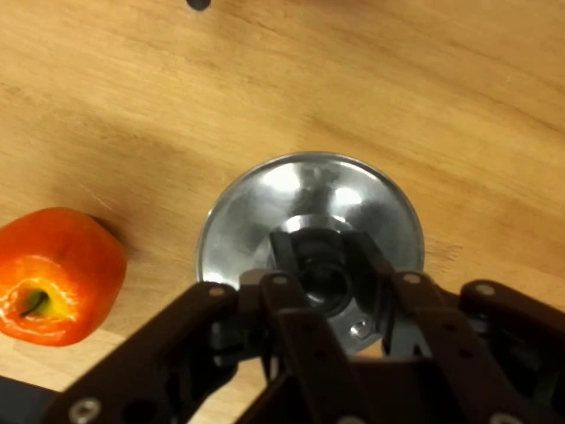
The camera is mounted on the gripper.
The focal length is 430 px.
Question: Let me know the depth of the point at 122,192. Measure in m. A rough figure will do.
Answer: 0.28 m

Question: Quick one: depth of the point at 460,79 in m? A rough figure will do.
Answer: 0.27 m

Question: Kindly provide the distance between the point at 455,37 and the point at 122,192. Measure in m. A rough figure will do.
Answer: 0.22 m

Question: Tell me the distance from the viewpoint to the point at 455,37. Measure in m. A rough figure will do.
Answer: 0.26 m

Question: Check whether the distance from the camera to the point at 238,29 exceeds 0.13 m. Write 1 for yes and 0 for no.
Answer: 1

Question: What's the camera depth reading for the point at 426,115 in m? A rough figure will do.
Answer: 0.27 m

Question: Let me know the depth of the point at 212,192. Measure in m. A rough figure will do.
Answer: 0.28 m

